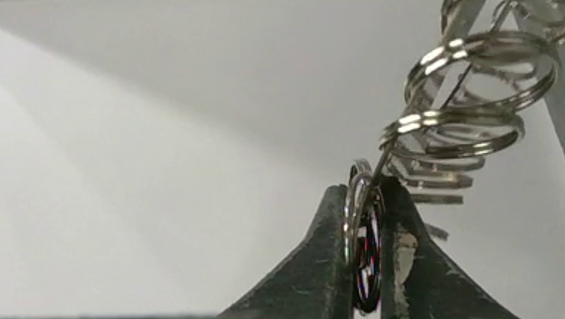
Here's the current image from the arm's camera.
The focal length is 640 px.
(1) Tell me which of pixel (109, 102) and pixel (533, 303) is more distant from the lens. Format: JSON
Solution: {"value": "pixel (109, 102)"}
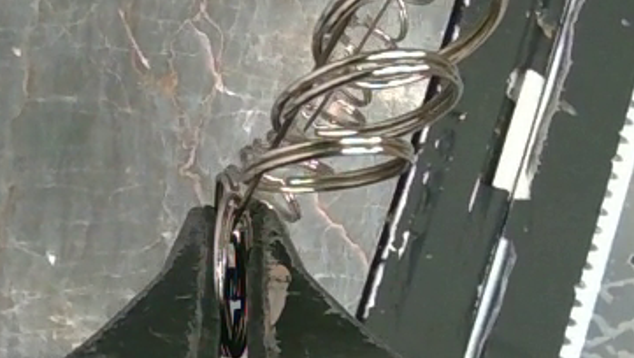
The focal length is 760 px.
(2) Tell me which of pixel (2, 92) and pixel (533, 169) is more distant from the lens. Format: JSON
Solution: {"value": "pixel (533, 169)"}
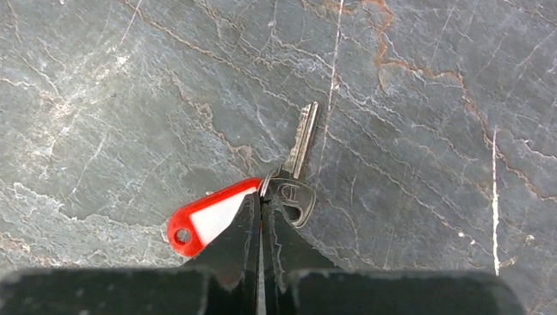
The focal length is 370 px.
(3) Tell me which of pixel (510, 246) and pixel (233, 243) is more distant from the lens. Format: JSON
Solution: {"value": "pixel (510, 246)"}
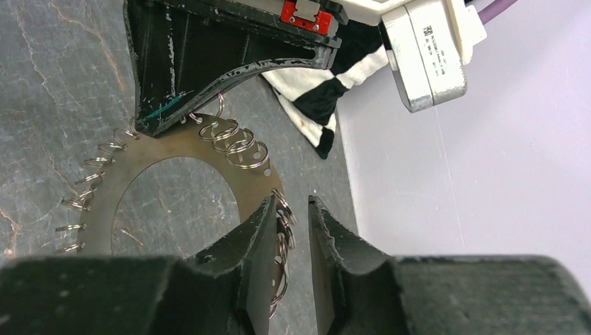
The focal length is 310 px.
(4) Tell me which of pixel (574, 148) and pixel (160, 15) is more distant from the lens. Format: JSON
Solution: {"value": "pixel (574, 148)"}
